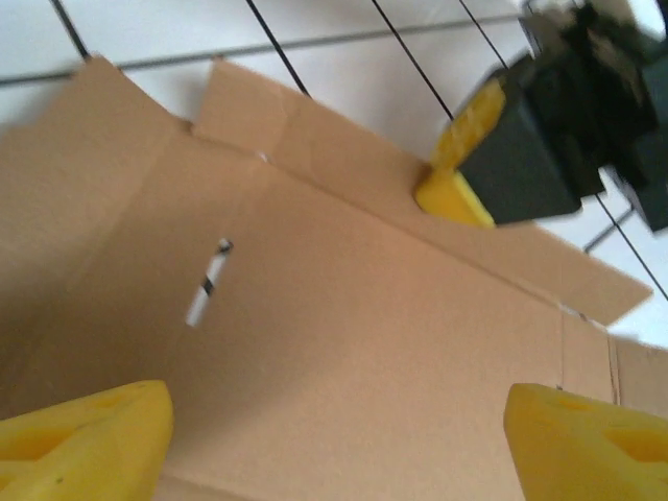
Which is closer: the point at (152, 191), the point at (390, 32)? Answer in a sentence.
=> The point at (152, 191) is closer to the camera.
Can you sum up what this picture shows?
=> A small striped stick-like object lies on brown cardboard over a white tiled surface, with yellow gripper tips at the bottom edge and a black and yellow device at the upper right.
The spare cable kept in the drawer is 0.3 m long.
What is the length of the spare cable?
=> The spare cable is 0.3 m long.
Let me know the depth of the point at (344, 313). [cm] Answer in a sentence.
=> It's roughly 19.2 centimeters from the lens.
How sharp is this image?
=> The image is rather soft and slightly blurry.
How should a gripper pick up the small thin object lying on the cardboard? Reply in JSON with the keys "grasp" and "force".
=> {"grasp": "pinch it near the middle, across its narrow side", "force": "gentle"}
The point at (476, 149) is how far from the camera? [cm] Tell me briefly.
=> Somewhere near 16.7 centimeters.
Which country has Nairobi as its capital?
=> Nairobi is the capital of Kenya.
